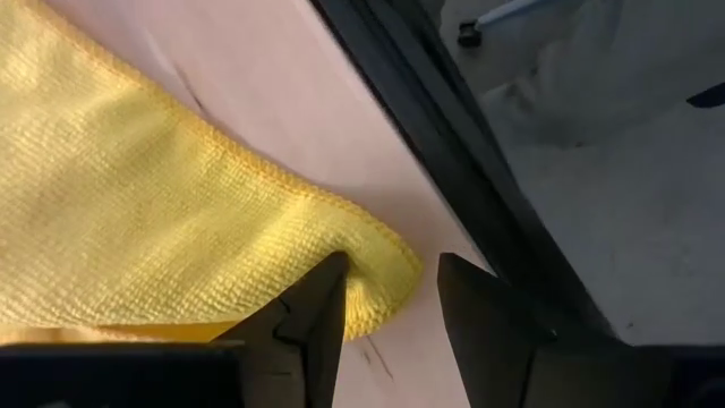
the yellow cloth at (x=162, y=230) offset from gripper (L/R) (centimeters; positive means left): 7.5
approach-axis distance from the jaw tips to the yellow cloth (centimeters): 1.1
